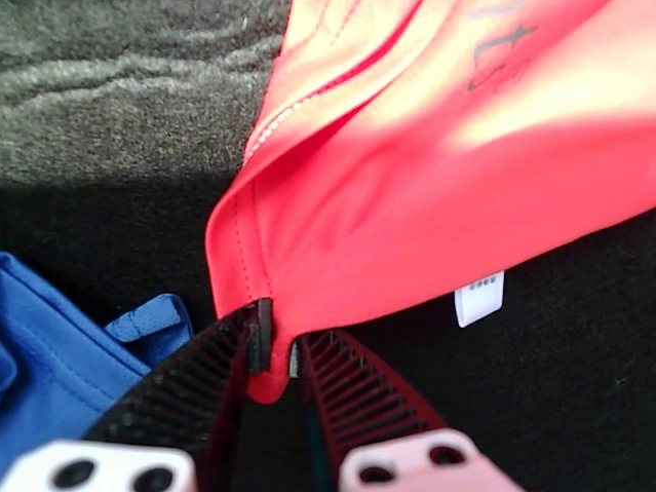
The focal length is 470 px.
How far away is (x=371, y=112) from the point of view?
13.2cm

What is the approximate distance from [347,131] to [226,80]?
0.136 feet

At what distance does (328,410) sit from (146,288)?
4.04 inches

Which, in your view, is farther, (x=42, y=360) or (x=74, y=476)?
(x=42, y=360)

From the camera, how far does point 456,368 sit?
189 millimetres

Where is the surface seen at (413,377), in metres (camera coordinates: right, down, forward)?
(0.034, 0.053, 0.190)

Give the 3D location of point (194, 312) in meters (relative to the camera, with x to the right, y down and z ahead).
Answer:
(-0.050, 0.025, 0.173)

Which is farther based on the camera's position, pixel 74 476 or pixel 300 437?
pixel 300 437

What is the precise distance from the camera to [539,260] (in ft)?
0.560

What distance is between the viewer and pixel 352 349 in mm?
112

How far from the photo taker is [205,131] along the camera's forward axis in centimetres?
14.7

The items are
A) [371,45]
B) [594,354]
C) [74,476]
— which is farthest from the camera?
[594,354]

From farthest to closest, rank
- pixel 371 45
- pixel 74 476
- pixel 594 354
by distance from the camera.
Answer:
pixel 594 354 → pixel 371 45 → pixel 74 476

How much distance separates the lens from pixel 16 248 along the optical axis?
15.9cm

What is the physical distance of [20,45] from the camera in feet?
0.438

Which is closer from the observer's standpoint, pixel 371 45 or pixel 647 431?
pixel 371 45

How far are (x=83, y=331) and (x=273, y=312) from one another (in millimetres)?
63

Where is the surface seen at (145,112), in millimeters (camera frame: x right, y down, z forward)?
(-57, -41, 144)

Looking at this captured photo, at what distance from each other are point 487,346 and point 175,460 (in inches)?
5.61

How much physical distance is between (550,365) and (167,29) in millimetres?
183

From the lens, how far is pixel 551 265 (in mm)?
172

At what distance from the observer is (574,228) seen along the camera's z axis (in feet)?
0.468

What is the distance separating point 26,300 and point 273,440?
0.372 feet
